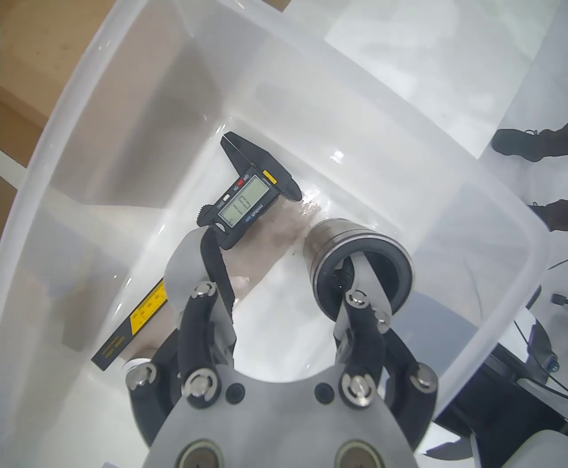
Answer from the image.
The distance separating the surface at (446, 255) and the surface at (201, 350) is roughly 0.202 meters.
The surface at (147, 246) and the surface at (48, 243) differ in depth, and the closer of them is the surface at (48, 243).
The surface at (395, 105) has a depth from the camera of 0.074 meters.
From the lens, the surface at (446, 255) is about 0.178 meters away.
